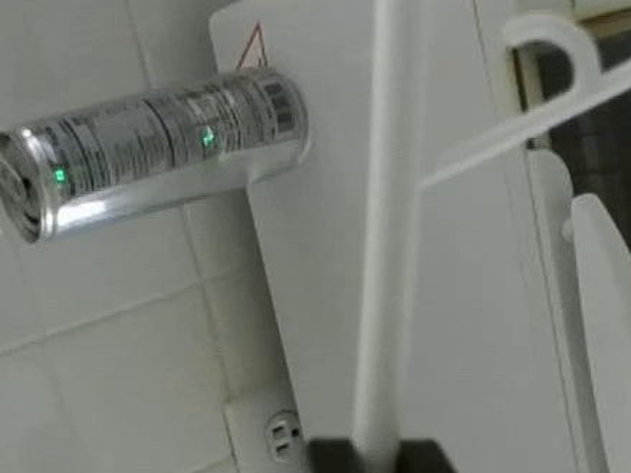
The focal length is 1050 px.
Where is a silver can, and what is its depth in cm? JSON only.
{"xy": [161, 148], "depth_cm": 51.3}
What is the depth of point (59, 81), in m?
0.609
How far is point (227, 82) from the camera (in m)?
0.539
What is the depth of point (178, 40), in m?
0.641
